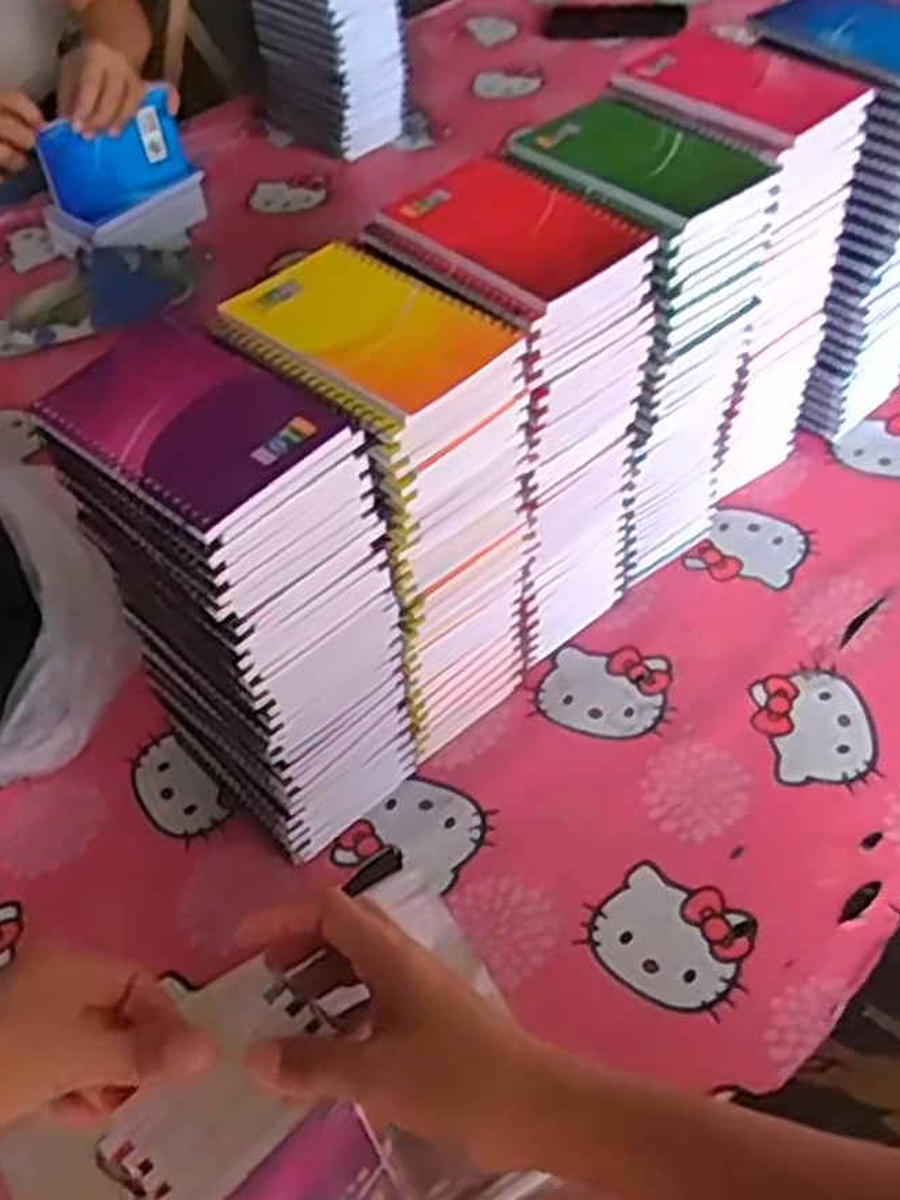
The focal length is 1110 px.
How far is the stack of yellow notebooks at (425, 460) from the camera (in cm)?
62.3
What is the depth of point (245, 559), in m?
0.542
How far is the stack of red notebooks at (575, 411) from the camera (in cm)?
67.1
